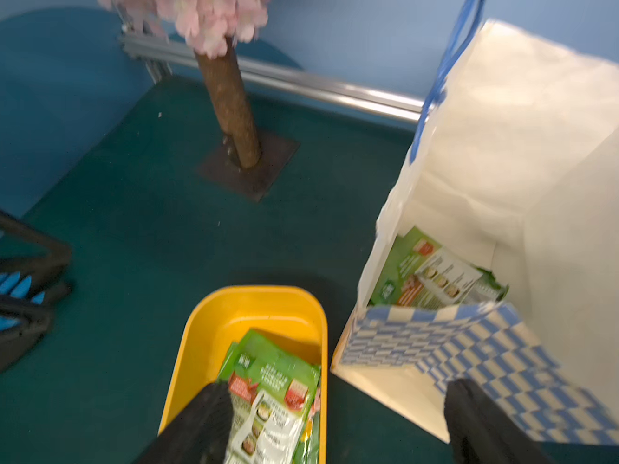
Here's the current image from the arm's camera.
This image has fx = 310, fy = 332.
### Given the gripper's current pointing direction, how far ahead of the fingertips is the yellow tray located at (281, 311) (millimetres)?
273 mm

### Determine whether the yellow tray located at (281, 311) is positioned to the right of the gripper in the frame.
no

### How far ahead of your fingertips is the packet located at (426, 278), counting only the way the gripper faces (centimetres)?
28.5 cm

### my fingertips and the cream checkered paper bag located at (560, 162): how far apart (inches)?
14.4 in

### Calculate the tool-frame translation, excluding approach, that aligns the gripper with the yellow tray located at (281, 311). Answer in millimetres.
left by 71 mm / down by 197 mm

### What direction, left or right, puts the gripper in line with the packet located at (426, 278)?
right

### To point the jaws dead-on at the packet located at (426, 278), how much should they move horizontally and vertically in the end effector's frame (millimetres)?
right by 125 mm / down by 153 mm

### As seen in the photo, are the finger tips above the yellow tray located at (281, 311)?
no

